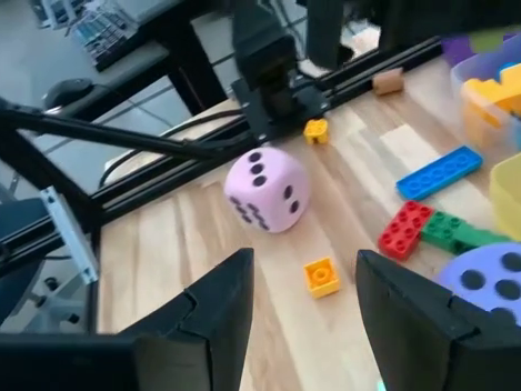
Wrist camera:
Input: Any idea how wide the pink die seen at (266,181) is (metres)? Answer in JSON.
Output: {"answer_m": 0.104}
Input: the small yellow block seen at (320,273), width
(Unit: metres) Answer in JSON.
Output: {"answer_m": 0.032}
Input: What size is the blue block seen at (461,162) along its longest edge (metres)? Answer in JSON.
Output: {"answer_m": 0.101}
